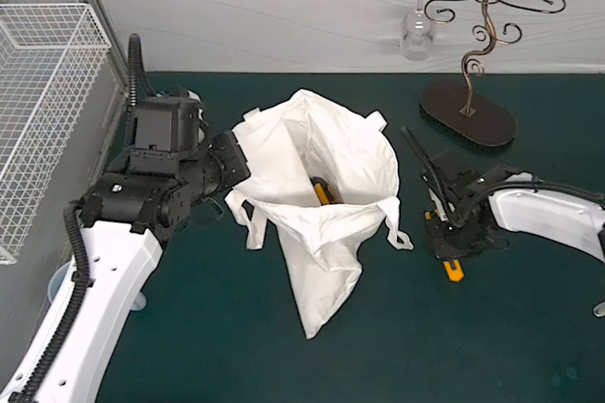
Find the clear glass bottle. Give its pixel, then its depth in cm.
(418, 32), 101.6 cm
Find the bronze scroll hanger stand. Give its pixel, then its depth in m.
(448, 105), 1.162 m
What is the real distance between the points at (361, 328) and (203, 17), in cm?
67.2
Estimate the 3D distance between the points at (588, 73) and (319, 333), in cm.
84.5
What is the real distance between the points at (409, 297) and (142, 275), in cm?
51.2
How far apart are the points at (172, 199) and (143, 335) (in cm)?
46.5
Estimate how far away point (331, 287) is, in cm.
85.4
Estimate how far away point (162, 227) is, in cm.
52.7
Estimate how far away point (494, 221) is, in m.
0.699
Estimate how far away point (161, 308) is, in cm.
89.2
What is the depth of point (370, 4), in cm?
111.0
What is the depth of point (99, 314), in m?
0.447
